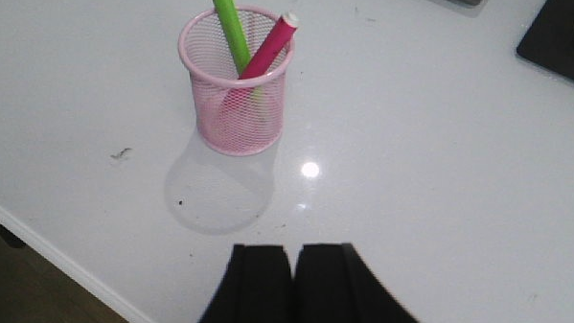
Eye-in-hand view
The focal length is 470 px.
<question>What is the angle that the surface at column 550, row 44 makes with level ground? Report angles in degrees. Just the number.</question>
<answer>0</answer>
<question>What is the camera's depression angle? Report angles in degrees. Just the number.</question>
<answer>56</answer>
